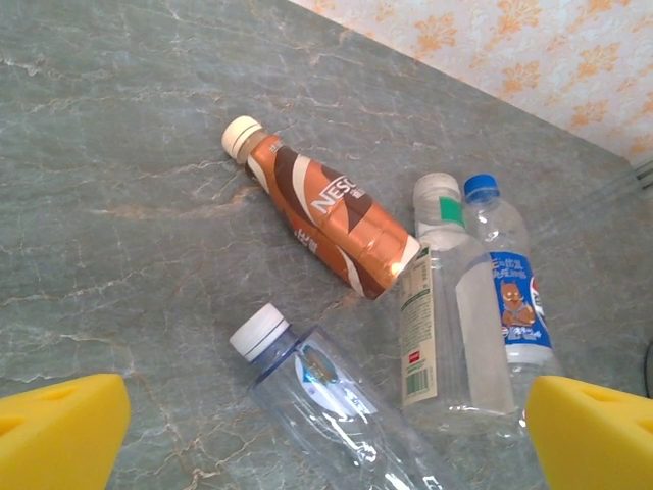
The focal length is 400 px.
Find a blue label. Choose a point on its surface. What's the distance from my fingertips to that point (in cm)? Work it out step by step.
Where the fingertips would meet: at (326, 394), depth ≈ 9.4 cm
Blue label: at (520, 306), depth ≈ 30.2 cm
Forward = object depth − fingertip depth = 30.2 − 9.4 = 20.8 cm
Right of the fingertips ≈ 15.0 cm
Down from the fingertips ≈ 1.1 cm
Distance = √(forward² + right² + down²) = √(20.8² + 15.0² + 1.1²) = 25.7 cm
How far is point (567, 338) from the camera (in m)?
0.398
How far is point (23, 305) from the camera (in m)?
0.211
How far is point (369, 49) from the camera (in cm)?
47.2
